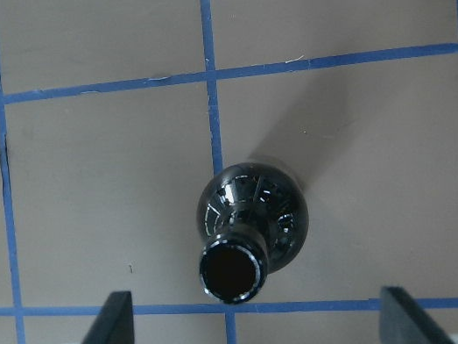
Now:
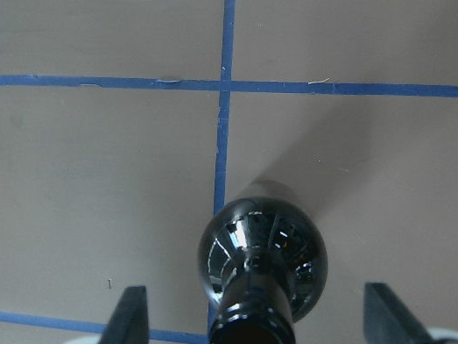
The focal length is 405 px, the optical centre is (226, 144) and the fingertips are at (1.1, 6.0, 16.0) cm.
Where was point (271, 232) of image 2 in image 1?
[255, 191]
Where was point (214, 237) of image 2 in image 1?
[207, 203]
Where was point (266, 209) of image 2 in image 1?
[251, 172]
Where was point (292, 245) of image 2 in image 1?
[274, 200]
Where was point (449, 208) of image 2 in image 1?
[429, 158]
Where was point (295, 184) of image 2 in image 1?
[286, 156]
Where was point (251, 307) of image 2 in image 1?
[230, 235]
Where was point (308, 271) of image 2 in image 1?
[290, 221]
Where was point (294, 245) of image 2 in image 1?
[276, 200]
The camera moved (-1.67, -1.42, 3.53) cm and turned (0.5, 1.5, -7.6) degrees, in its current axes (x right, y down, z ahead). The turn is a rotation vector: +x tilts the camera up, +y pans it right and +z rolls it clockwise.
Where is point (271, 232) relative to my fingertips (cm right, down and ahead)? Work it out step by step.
Match in image 1: (255, 191)
Lens distortion: small
Corrected for the turn = (255, 191) rotated by (-0.5, -1.5, 7.6) degrees = (238, 197)
Shift in y = 197 - 232 = -35 px
Pixels from centre = 197 - 144 = 53 px
Depth = (focal length * move down - pixels from centre * move ahead) / shift = (405 * (-1.42) - 53 * 3.53) / (-35) = (-575.1 - 187.09) / (-35) = -762.19 / (-35) = 21.8 cm
Right of the camera = (x - centre x) * depth / focal length = (271 - 226) * 21.8 / 405 = 2.4 cm
Down from the camera = (y - centre y) * depth / focal length = (232 - 144) * 21.8 / 405 = 4.7 cm
From the fingertips = (right, down, depth) - fingertips = (2.4, 4.7, 21.8) - (1.1, 6.0, 16.0) = (1.3, -1.3, 5.8) cm
Between the fingers? no
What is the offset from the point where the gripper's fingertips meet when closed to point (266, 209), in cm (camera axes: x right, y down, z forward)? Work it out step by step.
Match in image 1: (251, 172)
Lens distortion: small
Corrected for the turn = (251, 172) rotated by (-0.5, -1.5, 7.6) degrees = (236, 178)
Shift in y = 178 - 209 = -31 px
Pixels from centre = 178 - 144 = 34 px
Depth = (focal length * move down - pixels from centre * move ahead) / shift = (405 * (-1.42) - 34 * 3.53) / (-31) = (-575.1 - 120.02) / (-31) = -695.12 / (-31) = 22.4 cm
Right of the camera = (x - centre x) * depth / focal length = (266 - 226) * 22.4 / 405 = 2.2 cm
Down from the camera = (y - centre y) * depth / focal length = (209 - 144) * 22.4 / 405 = 3.6 cm
From the fingertips = (right, down, depth) - fingertips = (2.2, 3.6, 22.4) - (1.1, 6.0, 16.0) = (1.1, -2.4, 6.4) cm
Between the fingers? no
